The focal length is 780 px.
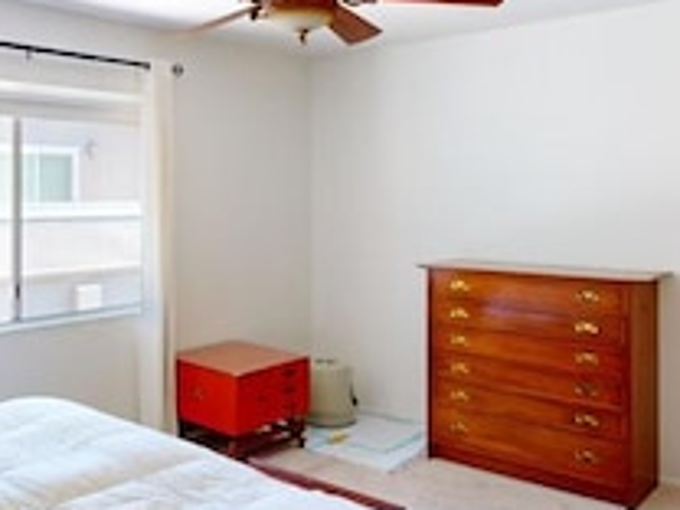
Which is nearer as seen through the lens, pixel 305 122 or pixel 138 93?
pixel 138 93

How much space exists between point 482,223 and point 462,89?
81 centimetres

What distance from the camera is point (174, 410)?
4285 mm

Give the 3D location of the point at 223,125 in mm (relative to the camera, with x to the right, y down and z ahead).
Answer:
(-763, -798, 4806)

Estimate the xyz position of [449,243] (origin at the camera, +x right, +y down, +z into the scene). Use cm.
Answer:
(61, -6, 491)

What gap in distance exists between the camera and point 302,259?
17.9 ft

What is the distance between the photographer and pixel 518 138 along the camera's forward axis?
464 centimetres

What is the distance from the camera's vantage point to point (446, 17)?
4340 millimetres

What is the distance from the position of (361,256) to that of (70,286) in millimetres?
1991

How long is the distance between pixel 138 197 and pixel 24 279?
80cm

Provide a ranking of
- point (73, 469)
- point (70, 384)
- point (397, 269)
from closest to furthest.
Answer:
point (73, 469), point (70, 384), point (397, 269)

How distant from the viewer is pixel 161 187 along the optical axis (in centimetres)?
421

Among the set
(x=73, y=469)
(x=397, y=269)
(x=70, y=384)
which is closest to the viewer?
(x=73, y=469)

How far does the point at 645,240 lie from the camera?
13.9 feet

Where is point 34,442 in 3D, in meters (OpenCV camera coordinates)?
(-0.96, 0.58, 2.28)

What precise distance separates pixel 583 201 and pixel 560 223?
172mm

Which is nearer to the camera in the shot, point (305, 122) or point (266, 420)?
point (266, 420)

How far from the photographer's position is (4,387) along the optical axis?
12.0 ft

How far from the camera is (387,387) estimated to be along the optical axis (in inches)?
205

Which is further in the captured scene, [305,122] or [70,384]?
[305,122]

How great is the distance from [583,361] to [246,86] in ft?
8.46

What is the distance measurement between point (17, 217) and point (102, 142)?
699mm

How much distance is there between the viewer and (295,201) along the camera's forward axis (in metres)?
5.38
